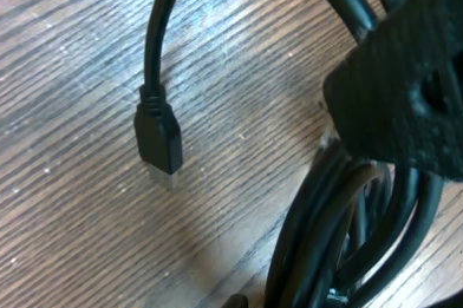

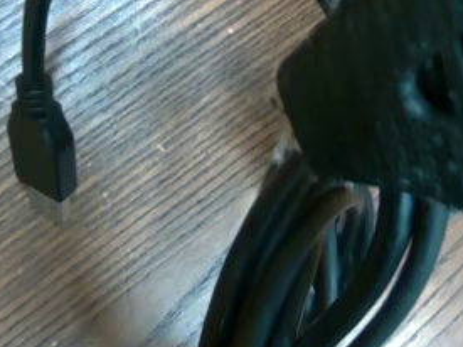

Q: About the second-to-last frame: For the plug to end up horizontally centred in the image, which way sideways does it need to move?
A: Right.
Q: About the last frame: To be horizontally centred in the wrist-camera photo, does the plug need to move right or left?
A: Right.
